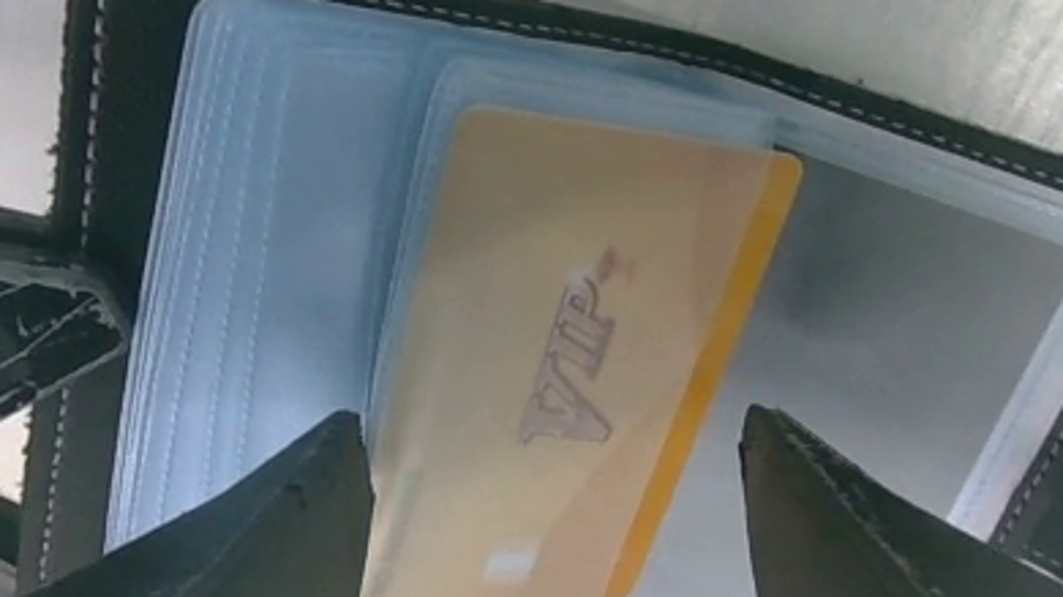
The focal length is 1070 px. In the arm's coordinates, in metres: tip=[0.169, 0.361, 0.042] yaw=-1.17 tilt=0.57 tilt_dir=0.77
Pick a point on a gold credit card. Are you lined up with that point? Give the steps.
Gold credit card: pixel (579, 358)
Where the gripper would land: (563, 422)
Error right in the image ~ 0.002 m
Error up in the image ~ 0.009 m
Image right, in the arm's axes = (cos(yaw), sin(yaw)) = (cos(-1.17), sin(-1.17)) = (0.390, -0.921)
Image up, in the arm's axes = (-sin(yaw), cos(yaw)) = (0.921, 0.390)
Move = error right * image right + error up * image up = 0.002 * (0.390, -0.921) + 0.009 * (0.921, 0.390) = (0.009, 0.002) m
Target = tip + move = (0.169, 0.361) + (0.009, 0.002) = (0.178, 0.363) m
Length of the move = sqrt(0.009**2 + 0.002**2) = 0.009 m
Lined up (within 0.02 m)? 0.009 < 0.02, so yes
